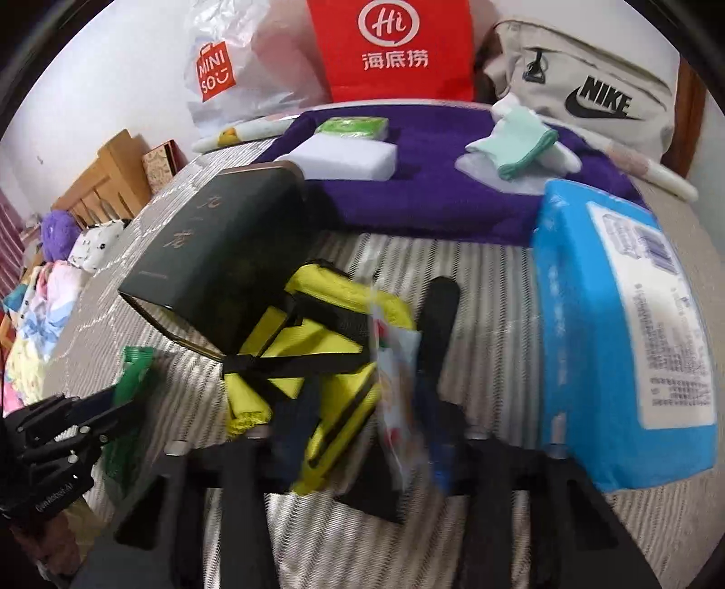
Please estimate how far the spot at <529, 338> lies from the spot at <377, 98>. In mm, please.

404mm

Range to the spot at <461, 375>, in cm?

13.0cm

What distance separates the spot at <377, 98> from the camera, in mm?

341mm

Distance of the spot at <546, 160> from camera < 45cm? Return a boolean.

true

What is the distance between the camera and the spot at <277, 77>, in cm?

29.7cm

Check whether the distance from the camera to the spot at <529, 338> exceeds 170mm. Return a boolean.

false

